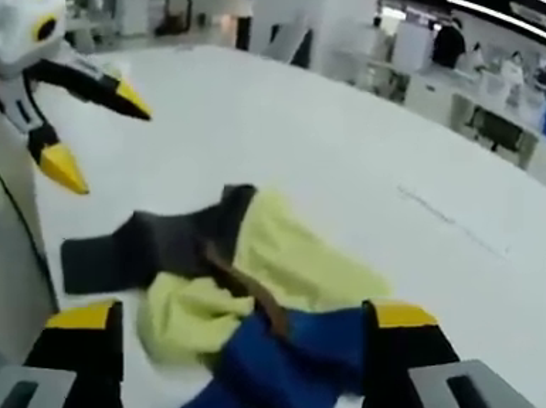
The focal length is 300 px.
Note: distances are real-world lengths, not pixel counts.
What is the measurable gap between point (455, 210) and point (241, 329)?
0.479 meters

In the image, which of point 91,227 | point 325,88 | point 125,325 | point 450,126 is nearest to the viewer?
point 125,325

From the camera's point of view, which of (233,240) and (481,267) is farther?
(481,267)

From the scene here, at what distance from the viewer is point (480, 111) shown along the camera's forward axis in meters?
2.577

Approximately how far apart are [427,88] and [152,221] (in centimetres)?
237.1

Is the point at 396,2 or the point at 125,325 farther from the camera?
the point at 396,2

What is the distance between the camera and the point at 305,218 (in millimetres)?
440

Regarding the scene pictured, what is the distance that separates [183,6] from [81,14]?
7.931 feet

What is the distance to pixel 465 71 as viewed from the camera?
4145mm

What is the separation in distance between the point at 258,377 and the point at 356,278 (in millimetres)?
142

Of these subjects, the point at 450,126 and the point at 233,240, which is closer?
the point at 233,240

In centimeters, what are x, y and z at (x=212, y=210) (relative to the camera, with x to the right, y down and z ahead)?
(-8.3, 0.9, 40.8)

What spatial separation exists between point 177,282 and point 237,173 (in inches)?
10.23

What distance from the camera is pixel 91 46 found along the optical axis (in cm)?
432.3

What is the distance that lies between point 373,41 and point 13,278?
2.823 metres

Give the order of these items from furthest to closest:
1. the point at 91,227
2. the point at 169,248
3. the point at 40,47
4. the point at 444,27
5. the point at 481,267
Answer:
1. the point at 444,27
2. the point at 481,267
3. the point at 91,227
4. the point at 169,248
5. the point at 40,47

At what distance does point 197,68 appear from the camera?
44.98 inches

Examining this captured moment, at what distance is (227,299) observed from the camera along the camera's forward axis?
0.283 meters

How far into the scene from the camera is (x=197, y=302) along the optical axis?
0.884 ft

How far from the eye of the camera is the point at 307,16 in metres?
2.528

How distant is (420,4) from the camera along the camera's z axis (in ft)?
17.074

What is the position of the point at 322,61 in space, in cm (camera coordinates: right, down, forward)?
(52.9, -141.8, 276.6)

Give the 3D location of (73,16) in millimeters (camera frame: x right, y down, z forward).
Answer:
(-3694, -3469, 3878)
